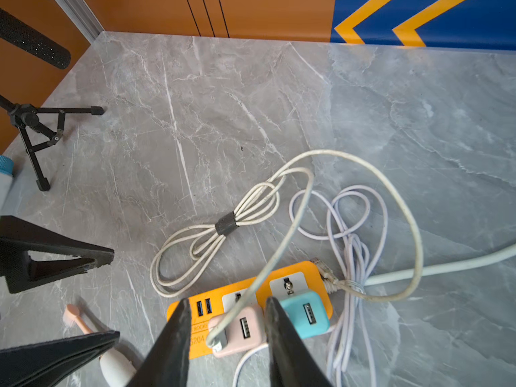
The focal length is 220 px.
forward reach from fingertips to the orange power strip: 9 centimetres
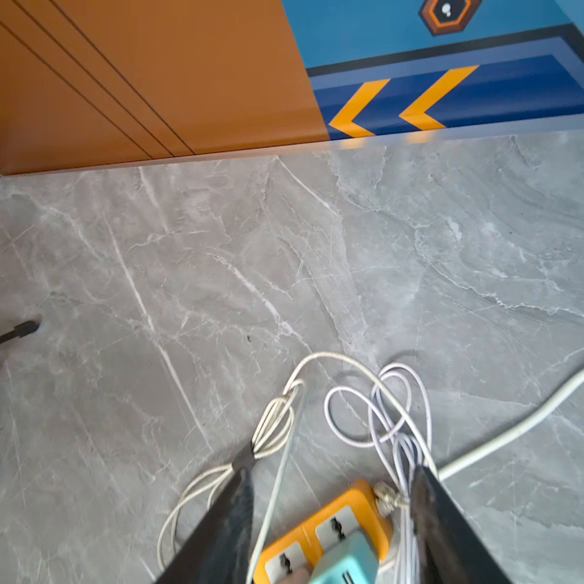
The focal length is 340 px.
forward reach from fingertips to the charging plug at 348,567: 6 centimetres
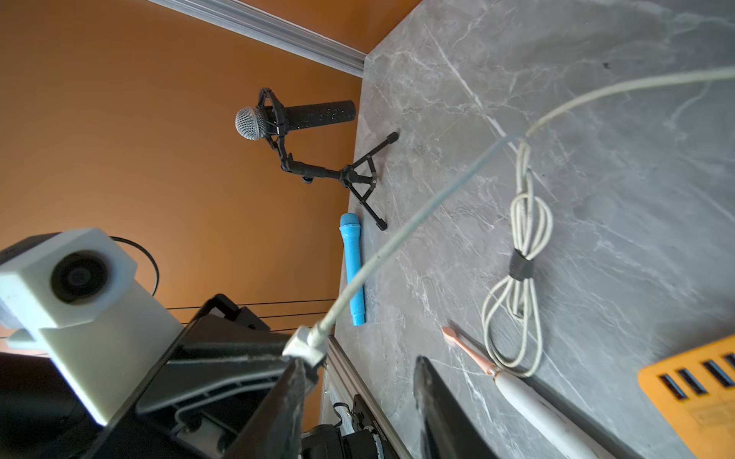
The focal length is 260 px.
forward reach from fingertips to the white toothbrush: 5 centimetres
